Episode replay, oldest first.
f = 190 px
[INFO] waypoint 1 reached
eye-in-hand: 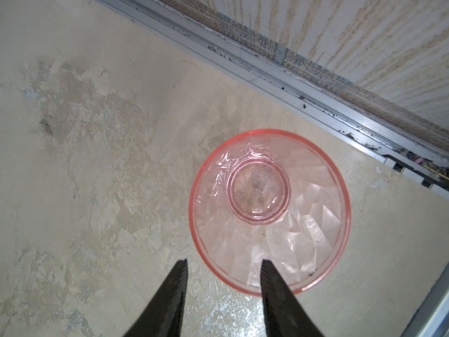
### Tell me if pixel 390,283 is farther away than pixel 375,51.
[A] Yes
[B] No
[A]

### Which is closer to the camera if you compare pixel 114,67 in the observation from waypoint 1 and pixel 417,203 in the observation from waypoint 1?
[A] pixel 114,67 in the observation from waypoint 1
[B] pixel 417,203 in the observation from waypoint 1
[B]

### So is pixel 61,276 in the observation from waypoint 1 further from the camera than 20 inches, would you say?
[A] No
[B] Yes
[A]

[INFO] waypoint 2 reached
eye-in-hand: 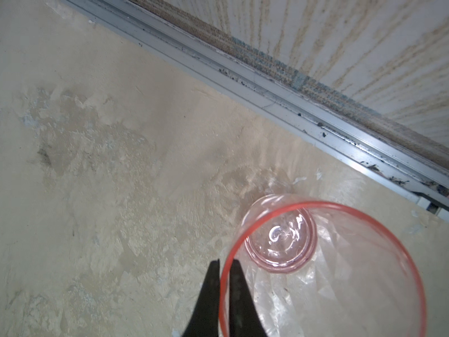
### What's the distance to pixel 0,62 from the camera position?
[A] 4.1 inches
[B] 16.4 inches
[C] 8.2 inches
[C]

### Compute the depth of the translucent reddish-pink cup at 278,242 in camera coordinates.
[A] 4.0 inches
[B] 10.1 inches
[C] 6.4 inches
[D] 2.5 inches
[C]

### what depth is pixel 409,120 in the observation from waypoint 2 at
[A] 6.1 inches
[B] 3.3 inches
[A]

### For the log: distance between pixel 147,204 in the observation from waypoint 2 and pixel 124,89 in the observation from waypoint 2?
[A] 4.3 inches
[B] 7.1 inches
[A]

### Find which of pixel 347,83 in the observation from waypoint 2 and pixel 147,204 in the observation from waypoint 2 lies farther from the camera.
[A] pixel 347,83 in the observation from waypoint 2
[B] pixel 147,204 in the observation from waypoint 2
[B]

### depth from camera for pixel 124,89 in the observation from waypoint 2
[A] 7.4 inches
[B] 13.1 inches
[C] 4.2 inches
[A]

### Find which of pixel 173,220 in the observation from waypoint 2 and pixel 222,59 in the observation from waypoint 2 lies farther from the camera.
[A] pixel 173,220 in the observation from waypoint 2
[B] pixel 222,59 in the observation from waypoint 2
[B]

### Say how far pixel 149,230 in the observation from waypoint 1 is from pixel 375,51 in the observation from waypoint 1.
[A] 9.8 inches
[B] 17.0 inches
[A]

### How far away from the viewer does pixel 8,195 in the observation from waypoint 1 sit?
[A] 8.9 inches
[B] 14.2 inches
[A]

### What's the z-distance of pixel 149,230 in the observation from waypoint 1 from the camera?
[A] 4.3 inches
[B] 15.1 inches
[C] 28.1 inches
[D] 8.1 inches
[D]

